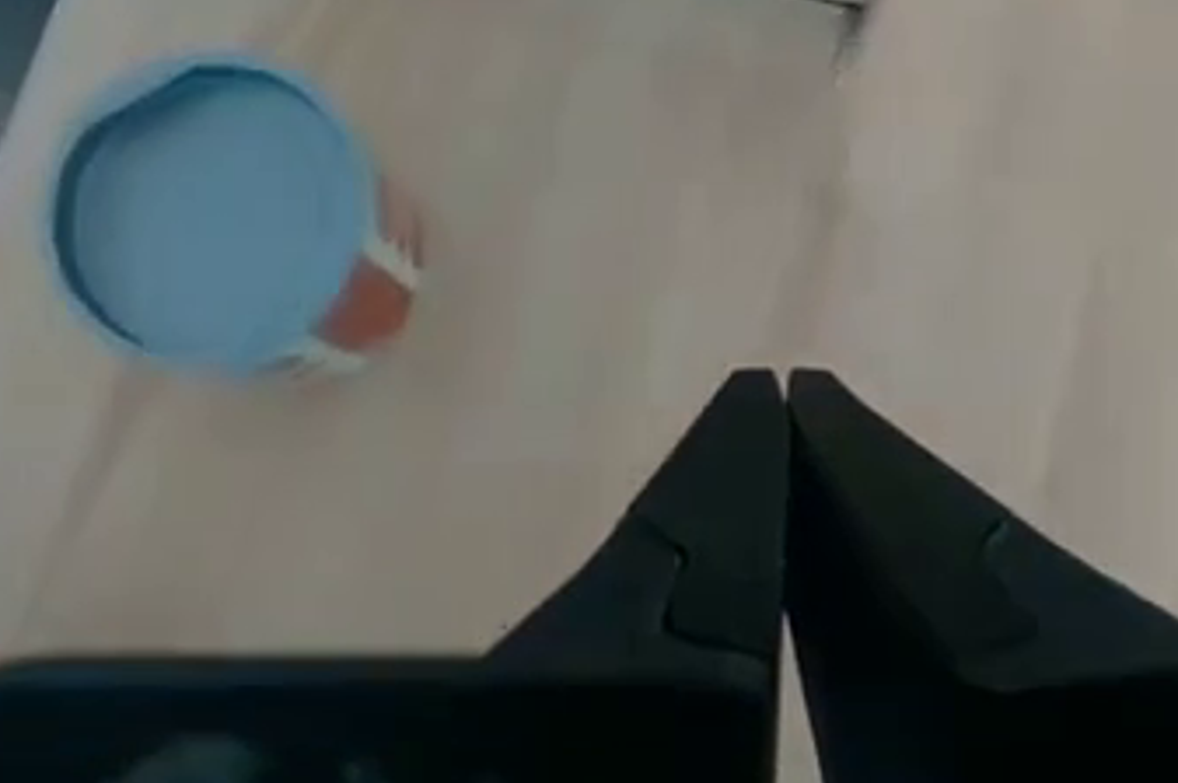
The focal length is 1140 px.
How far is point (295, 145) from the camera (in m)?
0.230
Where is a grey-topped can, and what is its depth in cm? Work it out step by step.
Location: (221, 218)
Opposite edges: (235, 57), (235, 372)
Apparent size = 372 - 57 = 315 px
True size ≈ 6.3 cm
Distance = focal length · true size / apparent size = 1140 · 6.3 / 315 = 22.8 cm
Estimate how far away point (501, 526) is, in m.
0.266
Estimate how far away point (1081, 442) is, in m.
0.417
